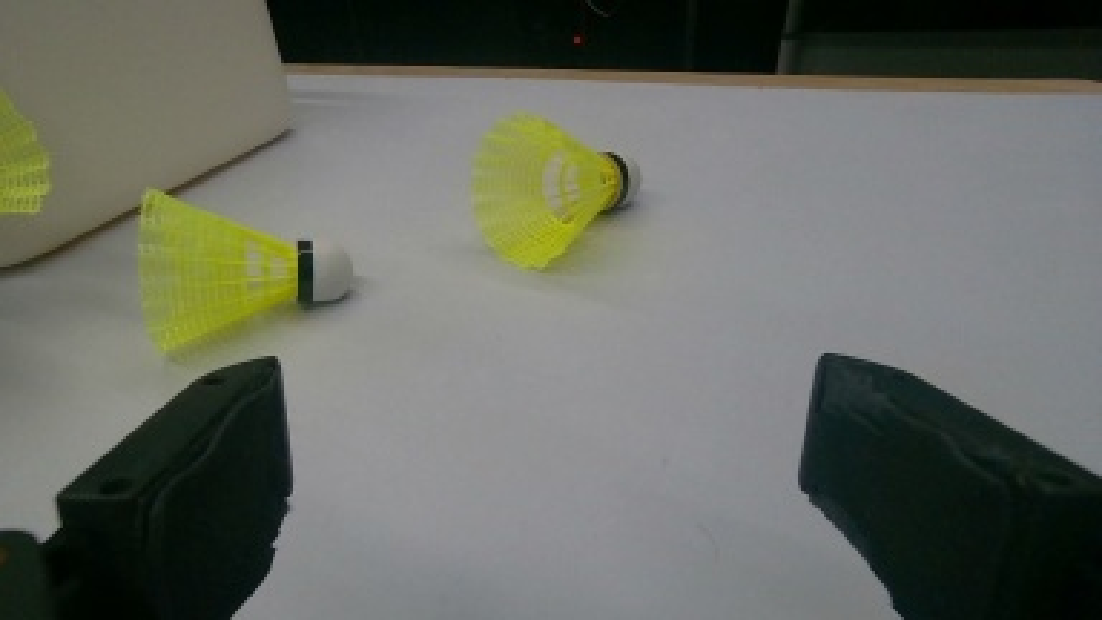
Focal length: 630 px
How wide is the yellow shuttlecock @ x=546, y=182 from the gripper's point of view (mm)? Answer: 57
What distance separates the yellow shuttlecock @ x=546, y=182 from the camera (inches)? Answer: 11.7
